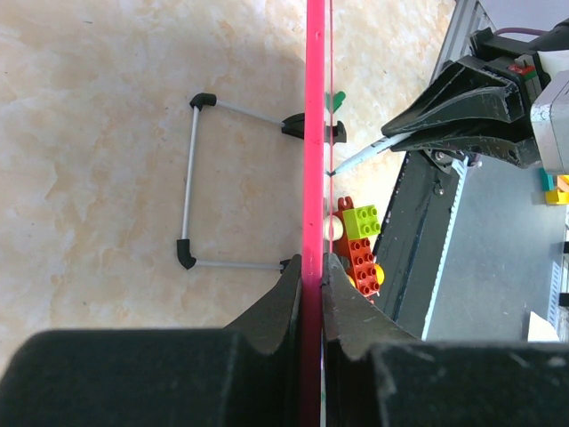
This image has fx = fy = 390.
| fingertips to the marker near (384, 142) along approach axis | 6.8in |
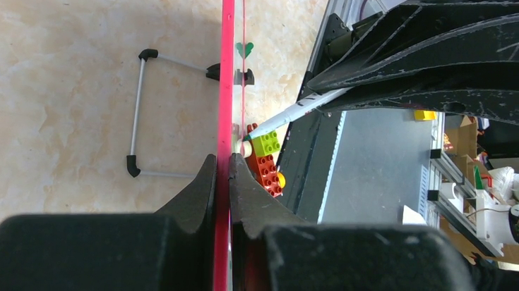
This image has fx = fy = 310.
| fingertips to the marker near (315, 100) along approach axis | 2.3in |
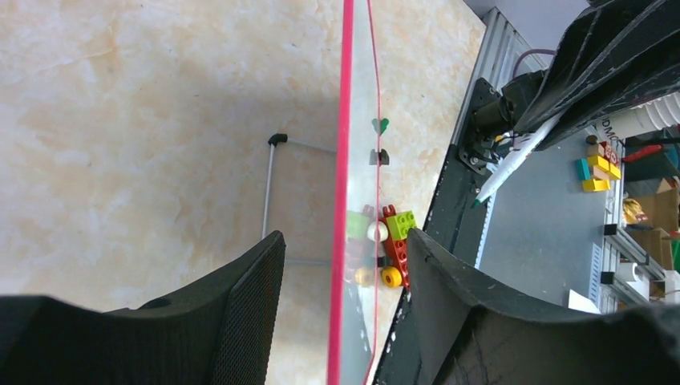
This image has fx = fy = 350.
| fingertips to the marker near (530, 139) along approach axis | 3.3in |
